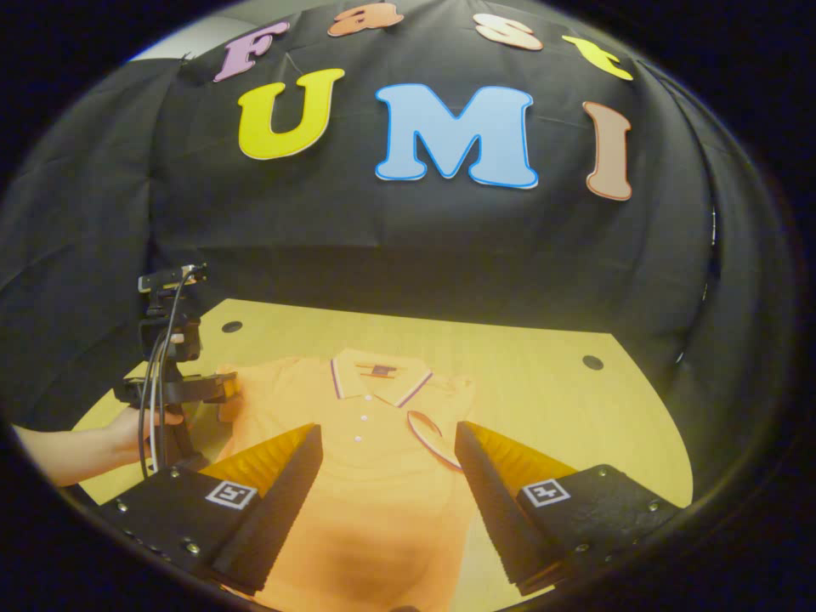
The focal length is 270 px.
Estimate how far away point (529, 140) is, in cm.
40.5
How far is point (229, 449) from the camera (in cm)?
26.0
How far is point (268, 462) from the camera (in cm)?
9.5
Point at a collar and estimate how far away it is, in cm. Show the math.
Location: (416, 372)
Edges: (332, 372), (423, 384)
Span in the image = √((423 - 332)² + (384 - 372)²) = 92 px
Actual span ≈ 15.0 cm
Depth = focal length × actual span / span in the image = 270 × 15.0 / 92 = 44.0 cm
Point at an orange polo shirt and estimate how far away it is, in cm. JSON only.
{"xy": [371, 487], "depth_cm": 24.5}
